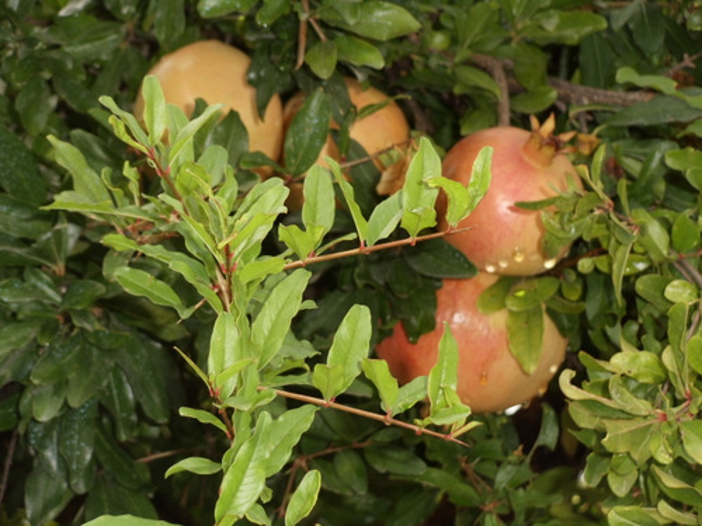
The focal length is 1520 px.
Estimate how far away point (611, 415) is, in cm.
69.3
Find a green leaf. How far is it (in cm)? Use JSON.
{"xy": [420, 191], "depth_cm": 57.2}
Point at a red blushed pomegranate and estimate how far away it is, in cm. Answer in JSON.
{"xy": [475, 349], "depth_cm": 77.7}
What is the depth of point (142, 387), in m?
0.75
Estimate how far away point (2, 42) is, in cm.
77.0
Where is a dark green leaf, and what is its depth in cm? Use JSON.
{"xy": [308, 133], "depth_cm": 75.4}
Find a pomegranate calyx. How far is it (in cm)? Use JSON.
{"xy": [545, 140], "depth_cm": 73.4}
